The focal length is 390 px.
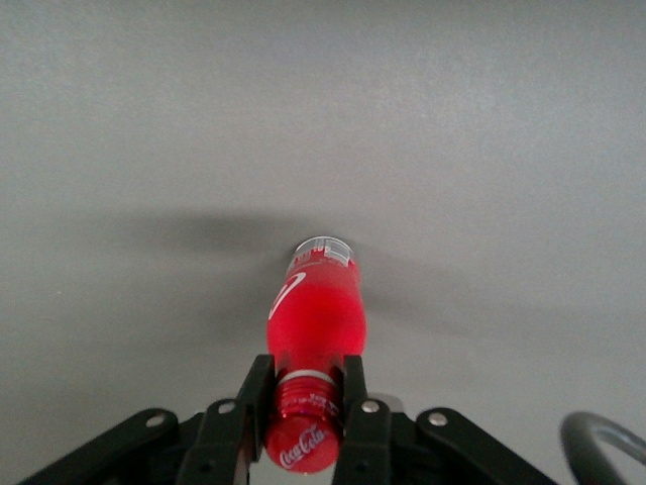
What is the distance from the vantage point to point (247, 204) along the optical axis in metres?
0.282

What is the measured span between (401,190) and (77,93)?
0.768 ft

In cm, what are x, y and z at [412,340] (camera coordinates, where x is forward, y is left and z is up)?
(30.6, -6.7, -7.6)

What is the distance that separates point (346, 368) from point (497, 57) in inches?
9.02

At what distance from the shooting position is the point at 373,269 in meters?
0.292

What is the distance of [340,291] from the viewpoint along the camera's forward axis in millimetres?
188

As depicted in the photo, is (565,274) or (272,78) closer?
(272,78)

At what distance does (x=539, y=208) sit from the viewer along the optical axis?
278 mm

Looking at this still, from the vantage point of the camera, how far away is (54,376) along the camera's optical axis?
0.321m

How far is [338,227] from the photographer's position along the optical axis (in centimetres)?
28.5

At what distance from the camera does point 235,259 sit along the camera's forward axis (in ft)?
0.958

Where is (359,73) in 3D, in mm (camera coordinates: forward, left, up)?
(258, -21, 113)

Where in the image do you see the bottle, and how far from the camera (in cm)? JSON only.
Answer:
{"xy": [313, 323], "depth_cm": 16.3}

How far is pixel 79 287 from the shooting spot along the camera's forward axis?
30.1 centimetres

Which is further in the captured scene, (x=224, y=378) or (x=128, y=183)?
(x=224, y=378)

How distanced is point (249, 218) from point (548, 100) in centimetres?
22.1

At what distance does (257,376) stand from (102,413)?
278 mm

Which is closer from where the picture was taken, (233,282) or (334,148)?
(334,148)
